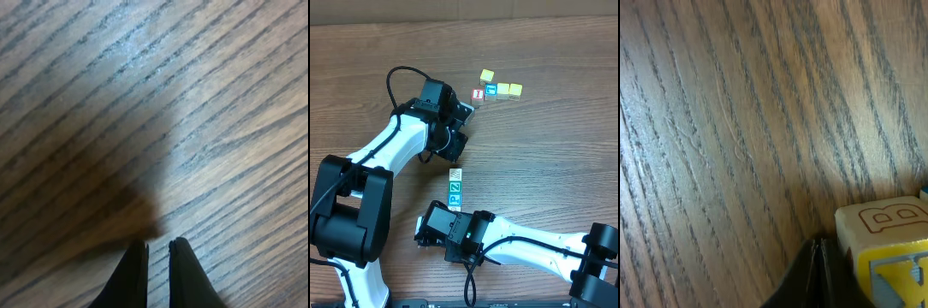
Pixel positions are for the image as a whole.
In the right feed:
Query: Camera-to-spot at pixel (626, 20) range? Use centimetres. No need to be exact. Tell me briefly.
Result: That's 9 centimeters.
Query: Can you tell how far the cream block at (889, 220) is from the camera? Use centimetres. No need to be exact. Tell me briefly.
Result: The camera is 8 centimeters from the cream block at (889, 220).
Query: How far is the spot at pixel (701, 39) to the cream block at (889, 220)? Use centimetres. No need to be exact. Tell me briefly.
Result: The distance is about 8 centimeters.
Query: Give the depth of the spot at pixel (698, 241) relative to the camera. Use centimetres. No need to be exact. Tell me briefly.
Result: The depth is 10 centimeters.
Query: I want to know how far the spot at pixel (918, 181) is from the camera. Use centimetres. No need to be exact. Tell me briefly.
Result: Around 9 centimeters.
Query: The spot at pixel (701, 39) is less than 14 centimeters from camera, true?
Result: yes
